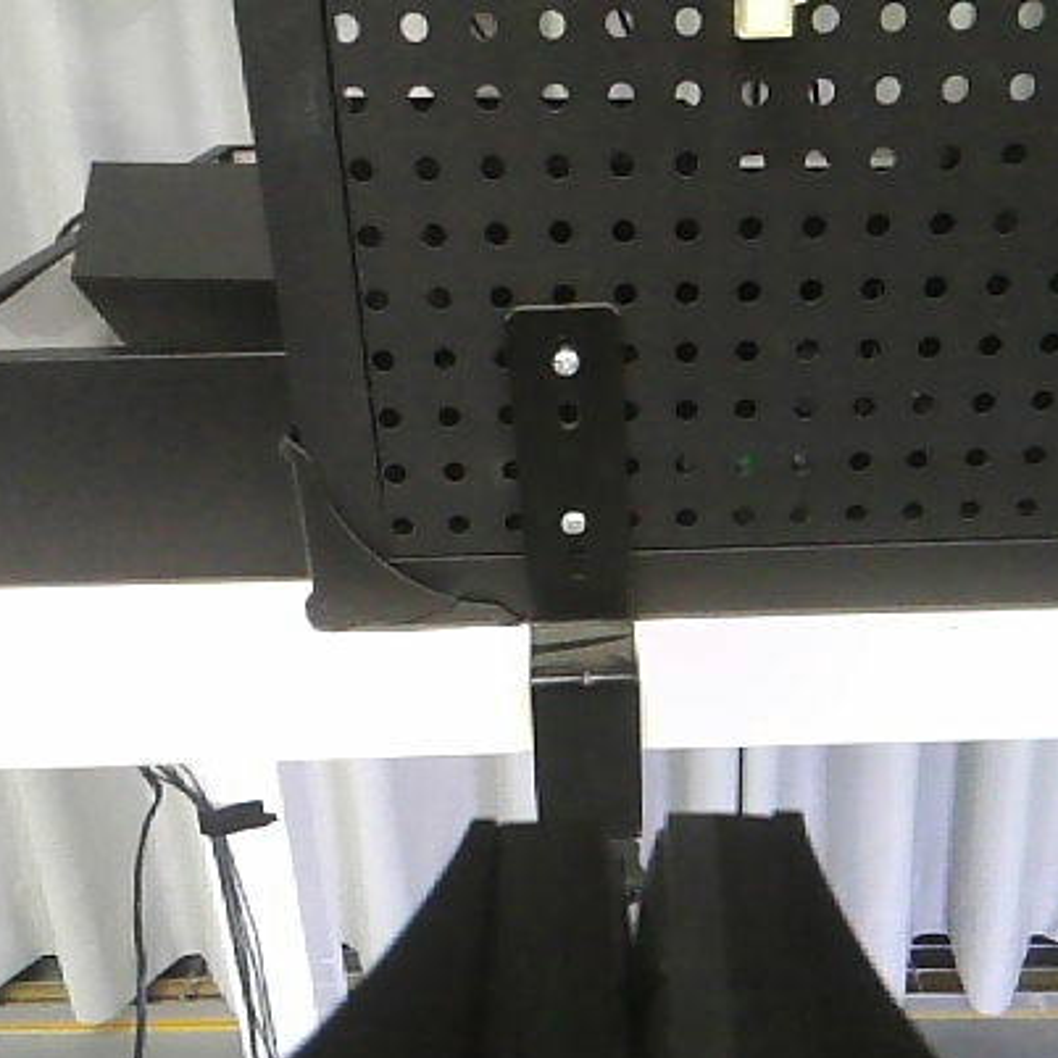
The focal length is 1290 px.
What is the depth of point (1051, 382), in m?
0.346
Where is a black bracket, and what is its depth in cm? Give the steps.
Pixel: (561, 348)
Endpoints: (529, 575), (627, 571)
Span in pixels = sqrt((627 - 529)^2 + (575 - 571)^2) = 98 px
Actual span ≈ 2.8 cm
Distance = focal length * actual span / span in pixels = 1290 * 2.8 / 98 = 36.9 cm
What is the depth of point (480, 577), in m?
0.370
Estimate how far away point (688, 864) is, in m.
0.104
